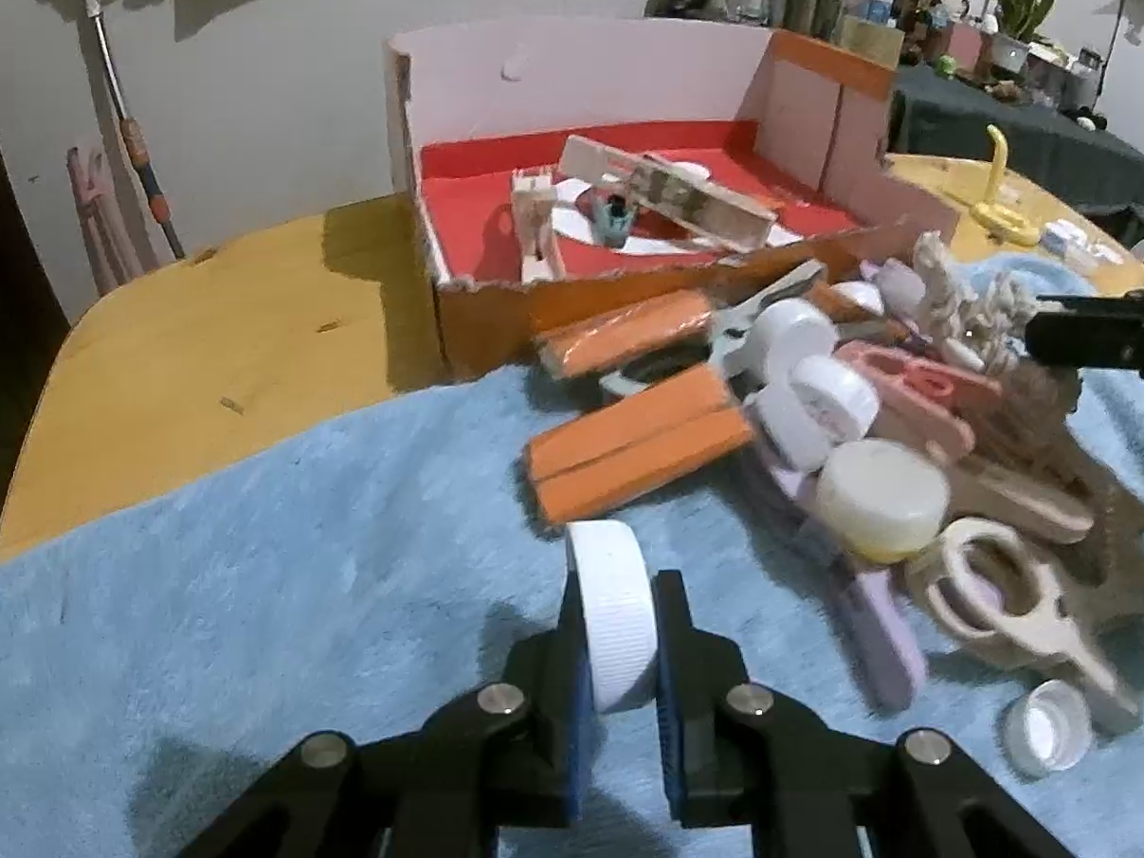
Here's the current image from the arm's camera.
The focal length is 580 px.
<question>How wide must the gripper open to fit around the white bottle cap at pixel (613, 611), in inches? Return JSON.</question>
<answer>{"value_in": 0.5}</answer>
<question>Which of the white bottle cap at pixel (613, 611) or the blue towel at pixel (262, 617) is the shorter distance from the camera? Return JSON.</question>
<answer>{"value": "white bottle cap"}</answer>
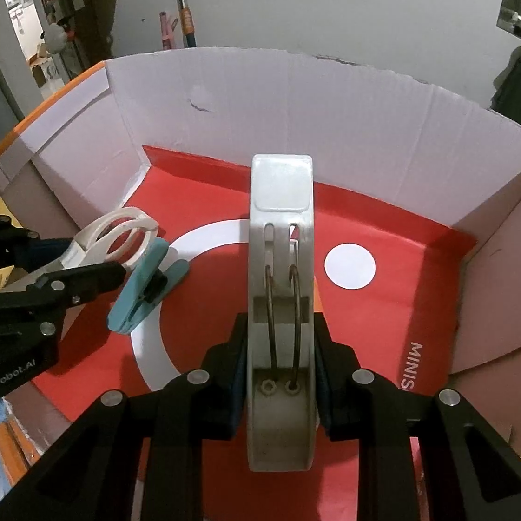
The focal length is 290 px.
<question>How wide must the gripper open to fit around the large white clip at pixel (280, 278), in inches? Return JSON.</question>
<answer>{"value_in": 0.9}</answer>
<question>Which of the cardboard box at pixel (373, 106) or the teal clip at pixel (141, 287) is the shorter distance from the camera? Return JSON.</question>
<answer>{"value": "cardboard box"}</answer>
